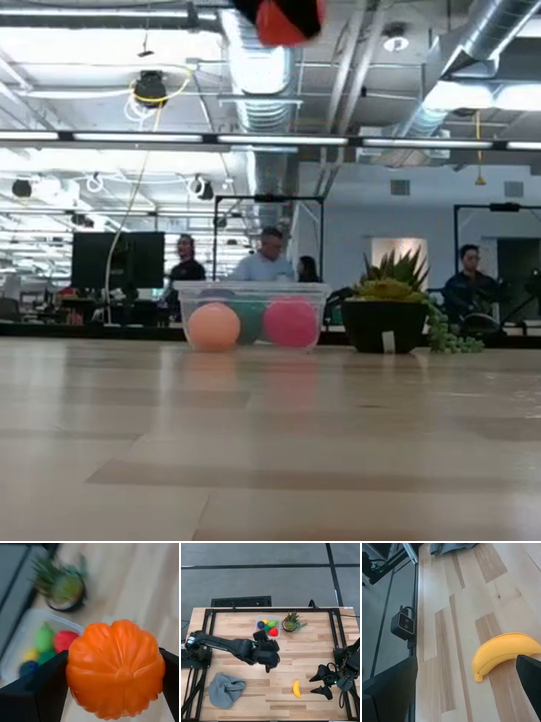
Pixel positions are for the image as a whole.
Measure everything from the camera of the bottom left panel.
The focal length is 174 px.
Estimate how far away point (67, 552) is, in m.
0.515
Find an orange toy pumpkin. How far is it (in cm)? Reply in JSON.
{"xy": [115, 669], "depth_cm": 7.7}
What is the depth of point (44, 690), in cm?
6.7
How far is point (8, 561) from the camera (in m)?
2.196
